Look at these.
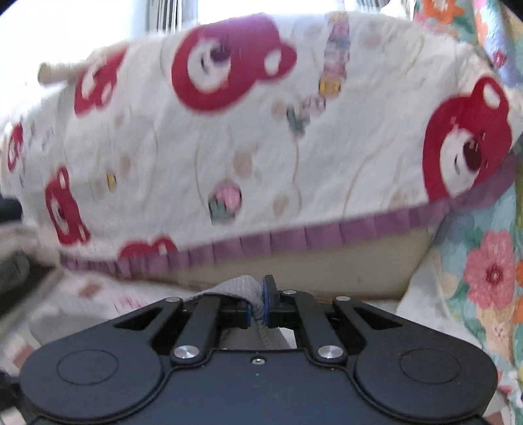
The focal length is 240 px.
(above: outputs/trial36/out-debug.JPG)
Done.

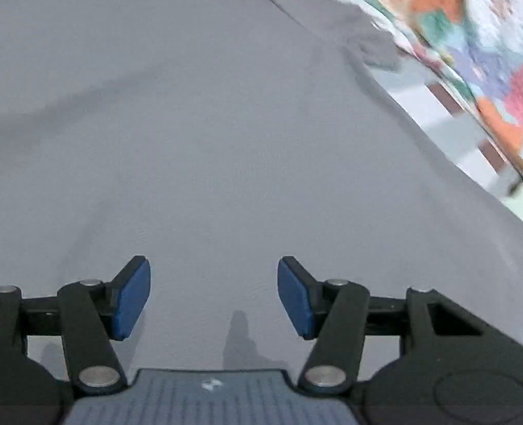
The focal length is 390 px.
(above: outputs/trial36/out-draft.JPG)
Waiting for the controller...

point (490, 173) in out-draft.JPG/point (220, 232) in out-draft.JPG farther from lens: Point (490, 173) in out-draft.JPG
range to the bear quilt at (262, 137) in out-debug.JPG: 0.390 m
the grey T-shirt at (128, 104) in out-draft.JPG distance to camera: 0.290 m
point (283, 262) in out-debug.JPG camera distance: 0.458 m
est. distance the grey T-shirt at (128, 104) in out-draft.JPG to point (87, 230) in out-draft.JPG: 0.120 m
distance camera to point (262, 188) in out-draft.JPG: 0.303 m
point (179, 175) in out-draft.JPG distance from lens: 0.277 m
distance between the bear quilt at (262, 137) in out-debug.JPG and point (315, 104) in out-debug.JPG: 0.106 m
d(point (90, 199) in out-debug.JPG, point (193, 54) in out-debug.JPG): 0.430 m
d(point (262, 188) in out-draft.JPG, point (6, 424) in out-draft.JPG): 0.267 m
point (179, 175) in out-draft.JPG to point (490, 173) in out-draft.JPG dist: 0.469 m
